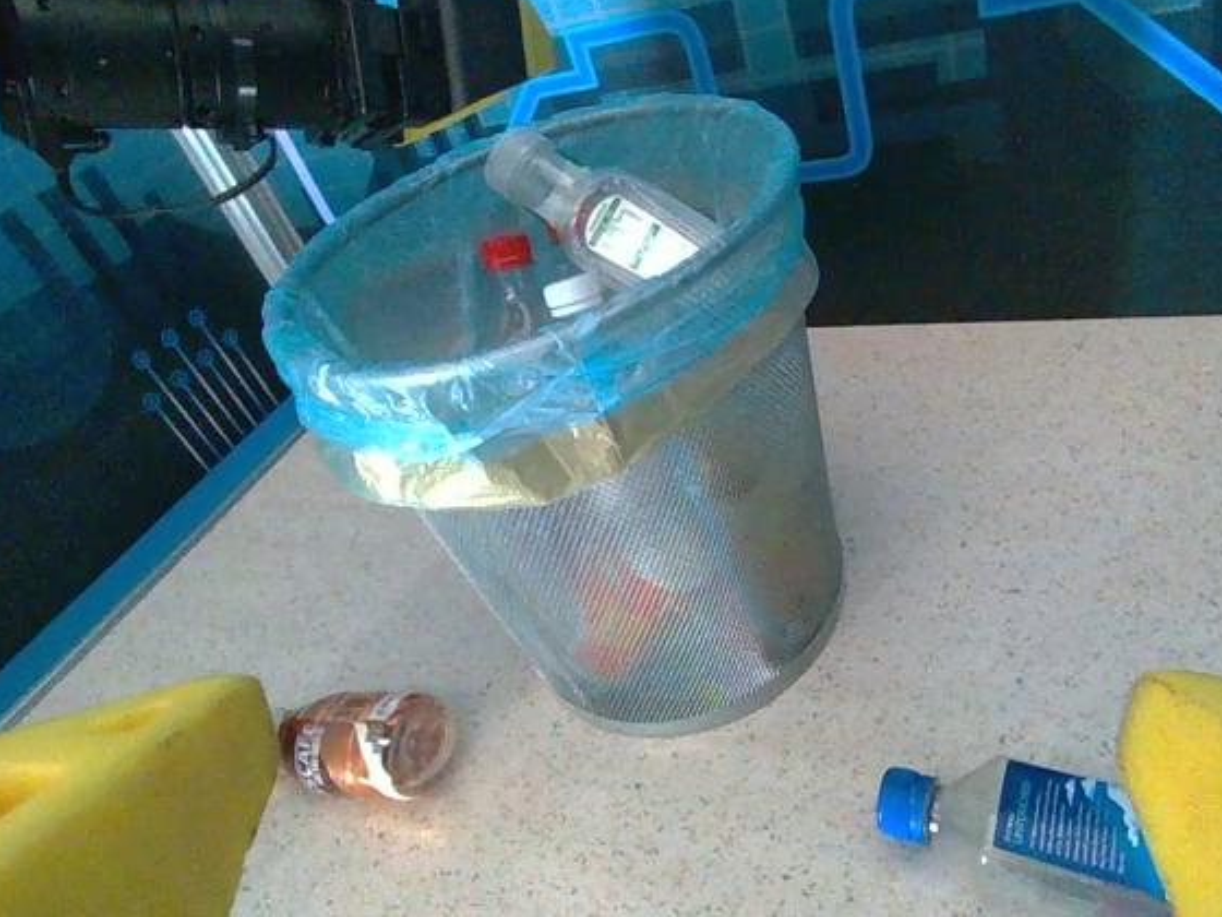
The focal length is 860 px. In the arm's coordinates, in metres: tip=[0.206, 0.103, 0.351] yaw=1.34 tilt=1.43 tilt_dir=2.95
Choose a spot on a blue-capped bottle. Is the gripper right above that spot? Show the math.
Blue-capped bottle: pixel (1035, 835)
Spot straight below the gripper: below the image
Error right in the image ≈ 0.062 m
Error up in the image ≈ 0.125 m
Image right, in the arm's axes = (cos(yaw), sin(yaw)) = (cos(1.34), sin(1.34)) = (0.229, 0.973)
Image up, in the arm's axes = (-sin(yaw), cos(yaw)) = (-0.973, 0.229)
Move = error right × image right + error up × image up = 0.062 × (0.229, 0.973) + 0.125 × (-0.973, 0.229) = (-0.107, 0.089) m
Goal = tip + move = (0.206, 0.103) + (-0.107, 0.089) = (0.099, 0.192) m
Length of the move = √((-0.107)² + 0.089²) = 0.139 m
Lined up (within 0.02 m)? 0.139 ≥ 0.02, so no
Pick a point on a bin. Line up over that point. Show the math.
Bin: pixel (614, 468)
Spot straight below the gripper: below the image
Error right in the image ≈ -0.064 m
Error up in the image ≈ 0.202 m
Image right, in the arm's axes = (cos(yaw), sin(yaw)) = (cos(1.34), sin(1.34)) = (0.229, 0.973)
Image up, in the arm's axes = (-sin(yaw), cos(yaw)) = (-0.973, 0.229)
Move = error right × image right + error up × image up = -0.064 × (0.229, 0.973) + 0.202 × (-0.973, 0.229) = (-0.211, -0.016) m
Goal = tip + move = (0.206, 0.103) + (-0.211, -0.016) = (-0.005, 0.087) m
Length of the move = √((-0.211)² + (-0.016)²) = 0.212 m
Lined up to begin with (within 0.02 m)? 0.212 ≥ 0.02, so no
